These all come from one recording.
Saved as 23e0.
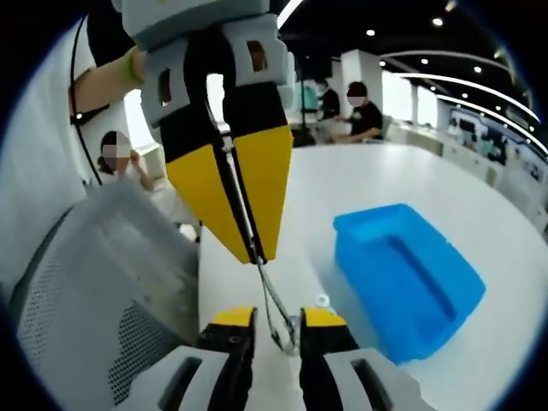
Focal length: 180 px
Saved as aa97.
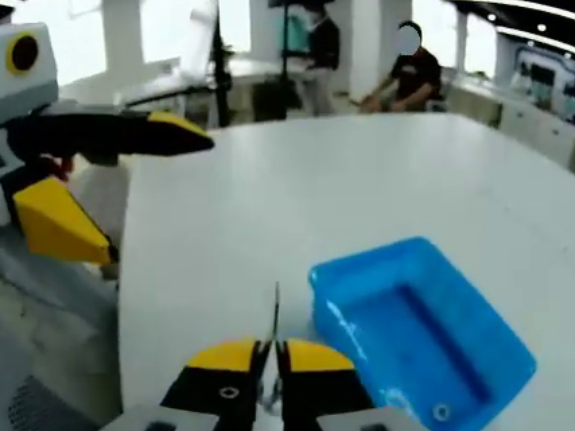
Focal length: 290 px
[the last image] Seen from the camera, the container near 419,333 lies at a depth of 22.0 cm.
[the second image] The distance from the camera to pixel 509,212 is 38.8 cm.
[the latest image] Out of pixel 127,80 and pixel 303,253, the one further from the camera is pixel 127,80.
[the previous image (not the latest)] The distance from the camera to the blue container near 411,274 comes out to 17.2 cm.
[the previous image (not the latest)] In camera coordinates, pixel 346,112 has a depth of 362.7 cm.
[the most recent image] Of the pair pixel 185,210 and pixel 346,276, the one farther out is pixel 185,210.
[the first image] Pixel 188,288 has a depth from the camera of 20.5 cm.
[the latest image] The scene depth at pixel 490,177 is 50.0 cm.
